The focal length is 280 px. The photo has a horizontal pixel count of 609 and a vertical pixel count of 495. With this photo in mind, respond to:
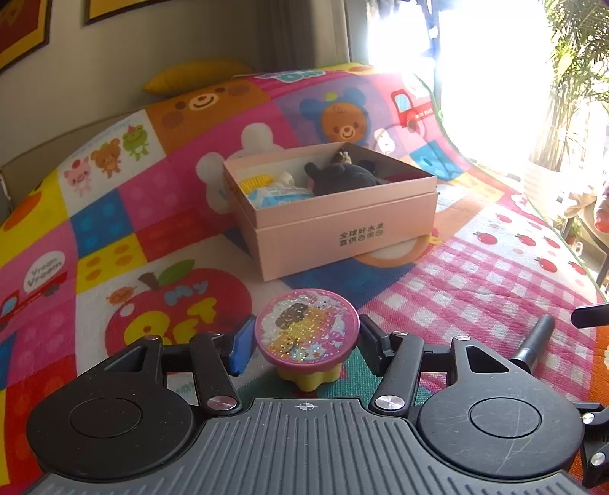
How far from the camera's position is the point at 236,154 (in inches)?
16.25

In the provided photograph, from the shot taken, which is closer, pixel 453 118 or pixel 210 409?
pixel 210 409

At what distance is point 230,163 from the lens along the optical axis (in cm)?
36.9

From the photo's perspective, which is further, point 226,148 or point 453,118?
point 453,118

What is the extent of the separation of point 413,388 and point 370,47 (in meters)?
0.89

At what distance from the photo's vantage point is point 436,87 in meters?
2.12

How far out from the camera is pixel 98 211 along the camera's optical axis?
0.35 meters

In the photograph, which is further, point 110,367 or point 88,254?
point 88,254

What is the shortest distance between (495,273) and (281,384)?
0.22 meters

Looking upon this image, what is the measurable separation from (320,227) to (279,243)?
0.121ft

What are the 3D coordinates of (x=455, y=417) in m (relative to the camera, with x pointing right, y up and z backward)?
(0.034, -0.038, -0.051)

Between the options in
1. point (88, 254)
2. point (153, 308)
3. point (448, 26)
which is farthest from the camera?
point (448, 26)

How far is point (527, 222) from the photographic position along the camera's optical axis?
1.121 ft

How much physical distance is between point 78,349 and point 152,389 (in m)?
0.19

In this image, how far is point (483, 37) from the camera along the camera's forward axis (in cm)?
139.7

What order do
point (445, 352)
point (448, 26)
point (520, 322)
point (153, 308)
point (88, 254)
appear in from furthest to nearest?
point (448, 26) > point (88, 254) > point (153, 308) > point (520, 322) > point (445, 352)

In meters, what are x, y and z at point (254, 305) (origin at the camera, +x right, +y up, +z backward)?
(-0.041, -0.043, -0.222)

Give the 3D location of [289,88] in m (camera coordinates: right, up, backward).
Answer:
(-0.028, 0.281, -0.436)

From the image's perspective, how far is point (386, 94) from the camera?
0.47 meters

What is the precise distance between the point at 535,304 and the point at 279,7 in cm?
105.1

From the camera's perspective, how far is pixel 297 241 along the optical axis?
0.781 feet

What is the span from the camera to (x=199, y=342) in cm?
9.3

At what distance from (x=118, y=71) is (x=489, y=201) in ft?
4.47
